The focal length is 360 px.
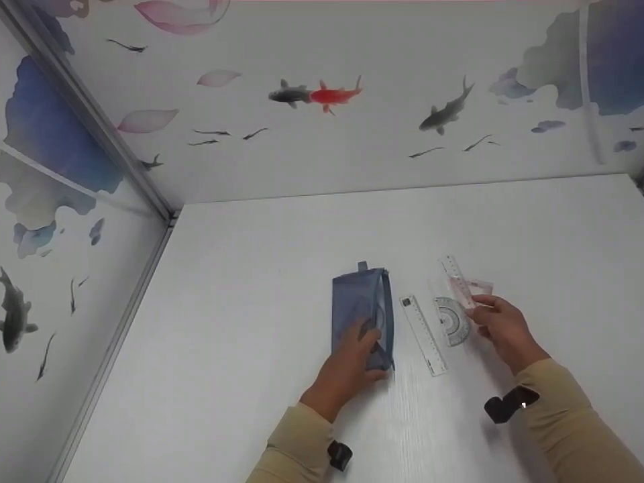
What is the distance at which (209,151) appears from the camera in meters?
0.857

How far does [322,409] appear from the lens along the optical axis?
0.478 meters

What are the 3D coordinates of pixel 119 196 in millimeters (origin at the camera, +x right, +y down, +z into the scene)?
(-464, -105, 862)

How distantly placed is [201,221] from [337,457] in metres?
0.657

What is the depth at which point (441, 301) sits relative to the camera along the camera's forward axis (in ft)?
2.205

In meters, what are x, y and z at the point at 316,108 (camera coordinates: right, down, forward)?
(-0.010, -0.278, 0.745)

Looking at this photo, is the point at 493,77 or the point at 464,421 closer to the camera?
the point at 464,421

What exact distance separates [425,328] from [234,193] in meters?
0.585

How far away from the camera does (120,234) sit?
0.860 meters

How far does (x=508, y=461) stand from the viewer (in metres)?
0.494

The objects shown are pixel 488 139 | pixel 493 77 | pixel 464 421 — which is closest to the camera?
pixel 464 421

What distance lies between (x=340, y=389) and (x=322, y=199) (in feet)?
1.699

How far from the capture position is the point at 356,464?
1.749 ft

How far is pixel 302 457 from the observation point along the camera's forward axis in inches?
17.64

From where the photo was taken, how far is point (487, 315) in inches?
20.83

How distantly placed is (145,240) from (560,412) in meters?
0.938

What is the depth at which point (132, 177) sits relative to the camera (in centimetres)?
89.1

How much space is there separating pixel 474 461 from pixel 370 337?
23.0 cm

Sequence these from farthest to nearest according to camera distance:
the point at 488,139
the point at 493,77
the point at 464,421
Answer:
the point at 488,139 → the point at 493,77 → the point at 464,421

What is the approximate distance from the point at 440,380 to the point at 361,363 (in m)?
0.160

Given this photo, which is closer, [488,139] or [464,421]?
[464,421]

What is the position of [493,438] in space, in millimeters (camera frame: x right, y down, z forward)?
(258, 295, 517)
